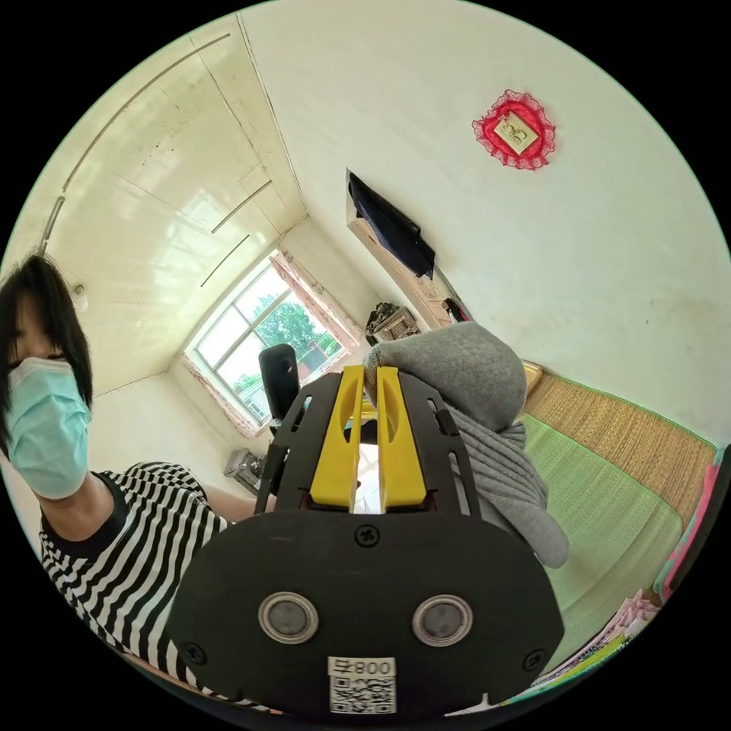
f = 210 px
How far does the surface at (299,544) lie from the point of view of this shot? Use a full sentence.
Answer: Relative to the camera, the surface at (299,544) sits at a depth of 0.042 m.
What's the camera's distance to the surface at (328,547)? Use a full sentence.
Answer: From where the picture was taken, the surface at (328,547) is about 0.042 m away.
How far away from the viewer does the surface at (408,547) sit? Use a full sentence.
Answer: From the lens, the surface at (408,547) is about 0.042 m away.
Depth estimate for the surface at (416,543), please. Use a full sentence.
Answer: The depth of the surface at (416,543) is 0.043 m.
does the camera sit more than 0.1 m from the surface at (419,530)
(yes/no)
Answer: No.
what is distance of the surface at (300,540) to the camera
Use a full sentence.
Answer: From where the picture was taken, the surface at (300,540) is about 0.043 m away.
